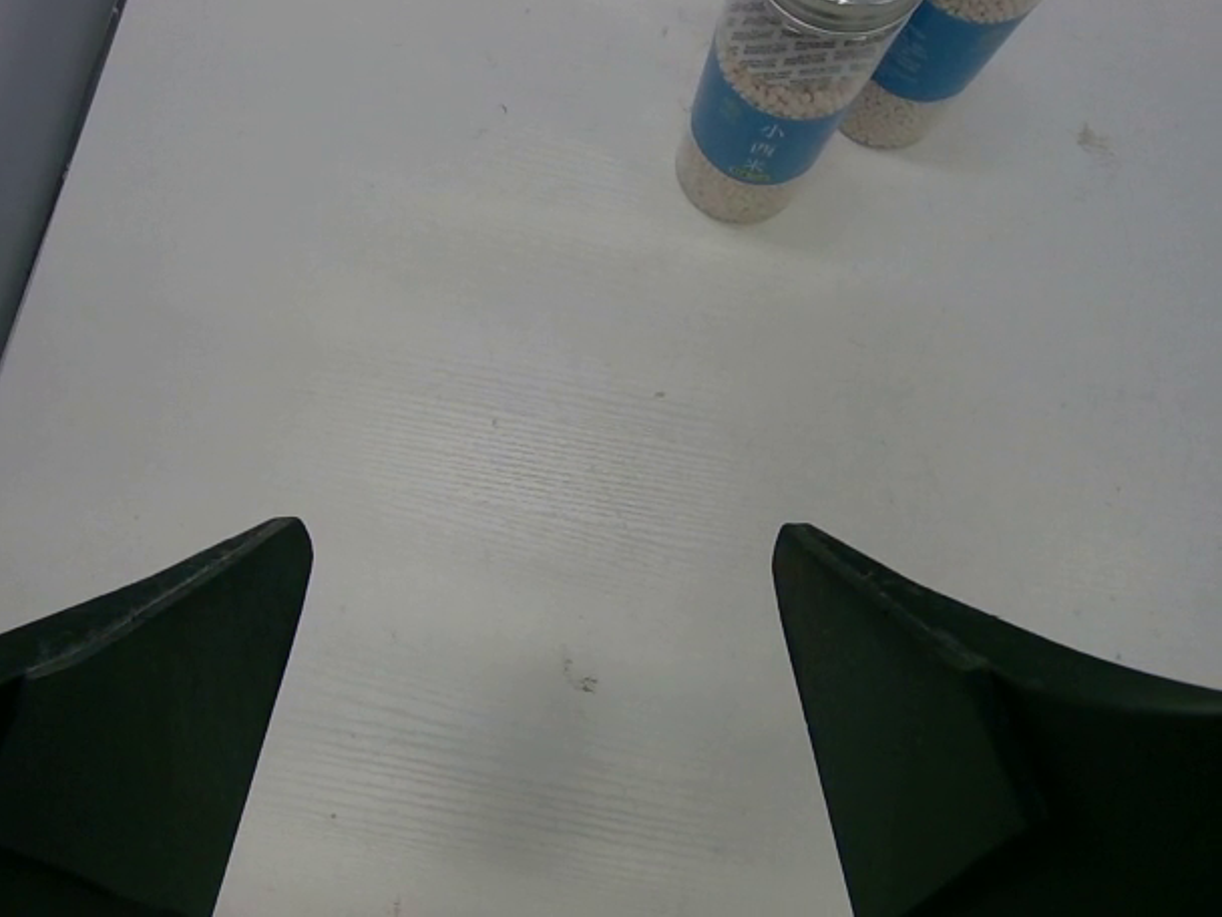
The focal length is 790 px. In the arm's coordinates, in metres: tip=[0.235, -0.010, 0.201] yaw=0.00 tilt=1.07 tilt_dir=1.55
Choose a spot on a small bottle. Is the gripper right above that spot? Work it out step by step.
Small bottle: pixel (808, 23)
Where the gripper would land: (541, 572)
Gap right in the picture ≈ 0.077 m
Gap up in the picture ≈ 0.156 m
Picture right, in the arm's axes = (cos(yaw), sin(yaw)) = (cos(0.00), sin(0.00)) = (1.000, 0.000)
Picture up, in the arm's axes = (-sin(yaw), cos(yaw)) = (0.000, 1.000)
Move = gap right * picture right + gap up * picture up = 0.077 * (1.000, 0.000) + 0.156 * (0.000, 1.000) = (0.077, 0.156) m
New position = tip + move = (0.235, -0.010) + (0.077, 0.156) = (0.312, 0.146) m
Distance to move = sqrt(0.077^2 + 0.156^2) = 0.174 m
Lined up (within 0.02 m)? 0.174 >= 0.02, so no
